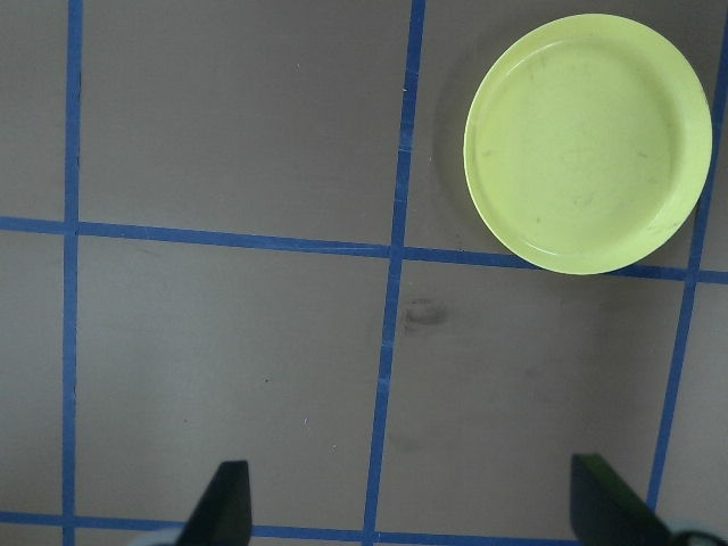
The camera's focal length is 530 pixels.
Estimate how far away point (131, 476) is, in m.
0.42
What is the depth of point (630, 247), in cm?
40.0
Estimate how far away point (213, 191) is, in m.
0.39
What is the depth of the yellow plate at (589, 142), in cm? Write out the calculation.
Real size ≈ 18.2 cm
Opposite edges: (529, 261), (645, 28)
Apparent size = √((645 − 529)² + (261 − 28)²) = 260 px
Distance = focal length × real size ÷ apparent size = 530 × 18.2 ÷ 260 = 37.1 cm
